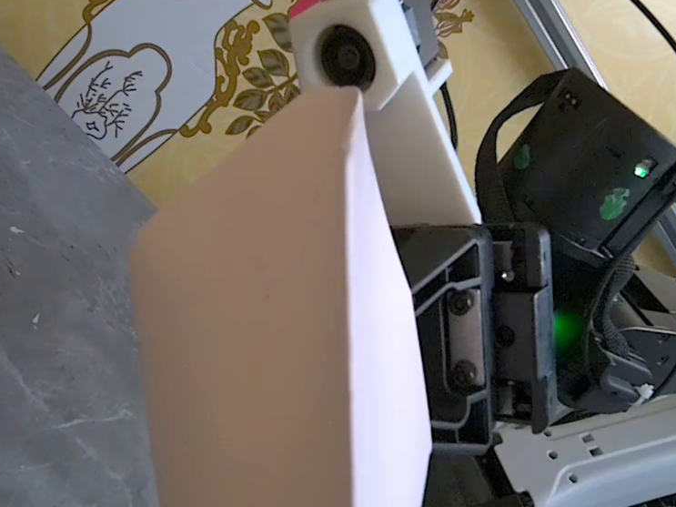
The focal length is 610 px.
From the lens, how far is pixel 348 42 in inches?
6.54

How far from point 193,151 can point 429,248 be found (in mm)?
501

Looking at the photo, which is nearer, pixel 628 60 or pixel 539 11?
pixel 539 11

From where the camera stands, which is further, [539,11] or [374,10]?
[539,11]

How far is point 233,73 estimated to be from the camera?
620 mm

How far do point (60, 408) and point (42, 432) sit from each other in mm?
21

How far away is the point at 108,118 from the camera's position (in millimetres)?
626

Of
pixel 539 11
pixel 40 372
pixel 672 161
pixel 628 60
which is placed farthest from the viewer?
pixel 628 60

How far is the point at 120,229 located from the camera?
50.8 cm

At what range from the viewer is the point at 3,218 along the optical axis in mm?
396

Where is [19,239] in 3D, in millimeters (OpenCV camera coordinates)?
(-207, -8, 396)

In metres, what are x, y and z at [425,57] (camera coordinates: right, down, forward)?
(0.024, -0.050, 0.168)

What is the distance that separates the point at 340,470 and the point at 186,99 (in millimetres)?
586

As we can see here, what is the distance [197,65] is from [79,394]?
361mm

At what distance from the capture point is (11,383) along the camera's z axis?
324 millimetres

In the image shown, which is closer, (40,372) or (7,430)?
(7,430)

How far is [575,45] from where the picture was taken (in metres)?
0.591

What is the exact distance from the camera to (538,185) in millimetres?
242

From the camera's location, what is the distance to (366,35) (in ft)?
0.512

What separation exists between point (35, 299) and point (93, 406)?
2.87 inches

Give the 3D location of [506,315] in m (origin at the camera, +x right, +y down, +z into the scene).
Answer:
(0.052, 0.018, 0.187)

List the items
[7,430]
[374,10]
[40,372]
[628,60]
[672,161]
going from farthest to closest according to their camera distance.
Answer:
[628,60], [40,372], [7,430], [672,161], [374,10]

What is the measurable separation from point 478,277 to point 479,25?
19.45 inches
